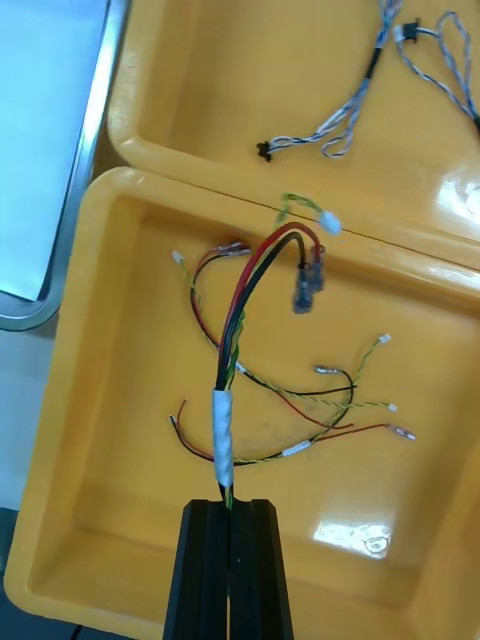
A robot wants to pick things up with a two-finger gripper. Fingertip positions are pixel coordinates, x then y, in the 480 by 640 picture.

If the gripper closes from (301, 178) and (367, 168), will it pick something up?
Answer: No

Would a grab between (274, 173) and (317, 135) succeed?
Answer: No

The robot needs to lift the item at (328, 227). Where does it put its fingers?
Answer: [[303, 240], [342, 200]]

